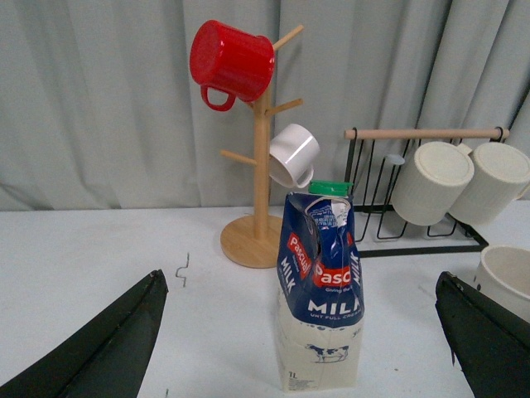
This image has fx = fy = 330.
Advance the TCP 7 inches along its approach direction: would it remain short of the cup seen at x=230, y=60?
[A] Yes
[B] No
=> [A] Yes
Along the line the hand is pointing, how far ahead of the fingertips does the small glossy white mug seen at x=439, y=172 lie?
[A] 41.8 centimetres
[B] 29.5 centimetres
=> [B] 29.5 centimetres
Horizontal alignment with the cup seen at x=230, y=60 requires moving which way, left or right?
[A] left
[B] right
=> [A] left
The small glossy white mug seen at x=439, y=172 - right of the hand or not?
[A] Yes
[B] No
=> [A] Yes
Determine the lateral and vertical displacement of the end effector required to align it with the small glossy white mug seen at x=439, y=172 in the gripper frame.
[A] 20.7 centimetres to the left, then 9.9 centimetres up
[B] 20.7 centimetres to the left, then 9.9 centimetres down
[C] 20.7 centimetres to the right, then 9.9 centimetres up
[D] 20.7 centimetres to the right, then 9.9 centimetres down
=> [D] 20.7 centimetres to the right, then 9.9 centimetres down
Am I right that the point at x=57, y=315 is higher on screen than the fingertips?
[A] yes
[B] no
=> [B] no
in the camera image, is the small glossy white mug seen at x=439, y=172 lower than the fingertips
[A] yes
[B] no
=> [B] no
